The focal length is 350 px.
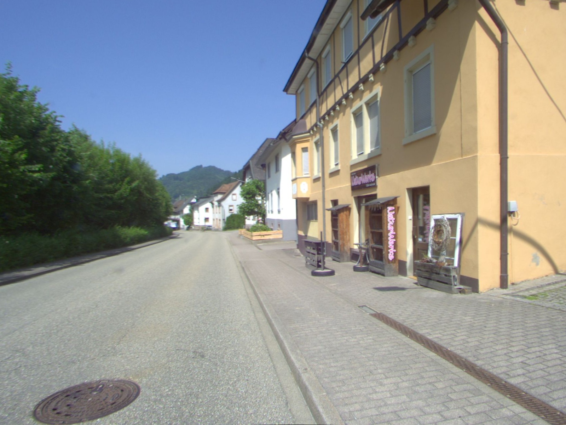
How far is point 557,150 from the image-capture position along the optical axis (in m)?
6.26

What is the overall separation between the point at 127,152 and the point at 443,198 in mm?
39401

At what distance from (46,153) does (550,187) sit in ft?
69.9

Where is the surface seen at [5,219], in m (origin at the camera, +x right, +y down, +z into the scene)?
(-14.60, 0.35, 18.75)

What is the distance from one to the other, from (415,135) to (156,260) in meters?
12.9

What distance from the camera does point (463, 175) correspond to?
6.31m

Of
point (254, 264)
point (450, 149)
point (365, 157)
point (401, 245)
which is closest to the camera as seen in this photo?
point (450, 149)

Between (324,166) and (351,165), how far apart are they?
3275 mm

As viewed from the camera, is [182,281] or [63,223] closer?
[182,281]

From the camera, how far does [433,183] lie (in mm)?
7215

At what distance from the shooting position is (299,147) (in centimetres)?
1777

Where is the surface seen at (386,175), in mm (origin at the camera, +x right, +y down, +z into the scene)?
(2818, -982, 9429)

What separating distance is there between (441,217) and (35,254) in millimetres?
16104

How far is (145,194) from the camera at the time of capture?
40712mm

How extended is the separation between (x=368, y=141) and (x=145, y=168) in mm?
34515

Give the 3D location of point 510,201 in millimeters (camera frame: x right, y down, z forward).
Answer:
(3999, -189, 5992)

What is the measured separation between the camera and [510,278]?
234 inches

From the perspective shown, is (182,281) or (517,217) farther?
(182,281)

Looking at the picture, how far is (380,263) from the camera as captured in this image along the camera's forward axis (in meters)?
9.07

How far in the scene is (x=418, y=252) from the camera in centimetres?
820

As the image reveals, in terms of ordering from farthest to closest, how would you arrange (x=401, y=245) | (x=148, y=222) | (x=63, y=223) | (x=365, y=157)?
(x=148, y=222), (x=63, y=223), (x=365, y=157), (x=401, y=245)

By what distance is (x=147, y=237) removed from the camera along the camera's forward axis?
37.3 m

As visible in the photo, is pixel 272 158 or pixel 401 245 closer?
pixel 401 245
